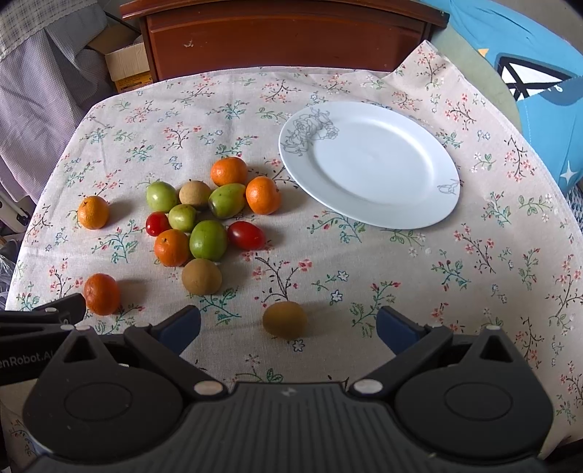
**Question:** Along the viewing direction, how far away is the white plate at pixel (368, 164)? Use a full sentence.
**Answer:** From where the picture was taken, the white plate at pixel (368, 164) is about 0.272 metres away.

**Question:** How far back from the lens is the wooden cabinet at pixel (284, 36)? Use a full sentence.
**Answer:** Looking through the camera, the wooden cabinet at pixel (284, 36) is about 0.318 metres away.

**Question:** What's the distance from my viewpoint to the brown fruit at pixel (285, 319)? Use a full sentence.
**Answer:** The distance from the camera to the brown fruit at pixel (285, 319) is 0.169 metres.

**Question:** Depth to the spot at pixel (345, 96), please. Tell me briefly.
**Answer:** The depth of the spot at pixel (345, 96) is 0.337 metres.

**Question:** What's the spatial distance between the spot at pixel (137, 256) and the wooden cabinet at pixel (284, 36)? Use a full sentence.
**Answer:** The distance separating the spot at pixel (137, 256) and the wooden cabinet at pixel (284, 36) is roughly 0.361 metres.

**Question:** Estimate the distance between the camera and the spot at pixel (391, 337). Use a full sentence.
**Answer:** From where the picture was taken, the spot at pixel (391, 337) is about 0.110 metres away.

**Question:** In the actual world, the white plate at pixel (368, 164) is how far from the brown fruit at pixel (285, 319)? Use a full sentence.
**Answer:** Measured in 3D, the distance from the white plate at pixel (368, 164) to the brown fruit at pixel (285, 319) is 0.190 metres.

